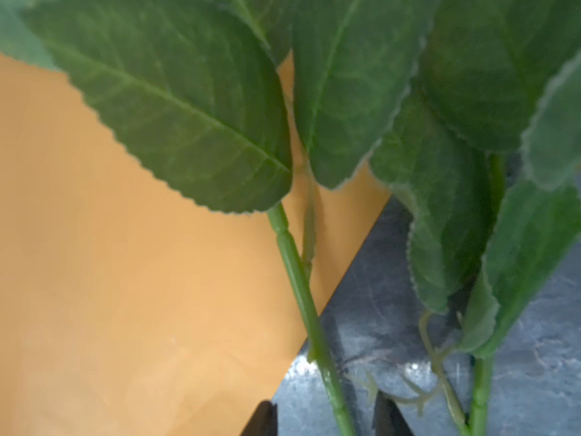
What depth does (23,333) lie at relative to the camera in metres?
0.130

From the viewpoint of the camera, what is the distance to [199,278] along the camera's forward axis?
0.357ft

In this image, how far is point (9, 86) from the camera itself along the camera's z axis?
0.106 m

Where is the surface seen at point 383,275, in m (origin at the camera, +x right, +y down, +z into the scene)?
(0.028, 0.016, 0.095)

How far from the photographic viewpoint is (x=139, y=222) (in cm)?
10.8

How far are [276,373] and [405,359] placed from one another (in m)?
0.043

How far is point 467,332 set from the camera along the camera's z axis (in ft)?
0.283

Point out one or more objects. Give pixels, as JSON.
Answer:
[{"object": "leaves", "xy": [172, 95]}]

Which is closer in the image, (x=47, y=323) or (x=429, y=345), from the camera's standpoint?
(x=429, y=345)

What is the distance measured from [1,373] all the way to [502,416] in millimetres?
180

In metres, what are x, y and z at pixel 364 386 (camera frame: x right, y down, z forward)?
(0.025, 0.051, 0.105)

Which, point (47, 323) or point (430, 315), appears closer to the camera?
point (430, 315)

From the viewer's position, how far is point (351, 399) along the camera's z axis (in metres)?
0.108

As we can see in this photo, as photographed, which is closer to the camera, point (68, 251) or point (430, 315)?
point (430, 315)

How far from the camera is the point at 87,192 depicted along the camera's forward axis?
0.109m

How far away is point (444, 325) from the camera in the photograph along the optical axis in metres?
0.094

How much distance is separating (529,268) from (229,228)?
7.9 cm

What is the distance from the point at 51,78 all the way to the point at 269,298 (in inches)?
3.34
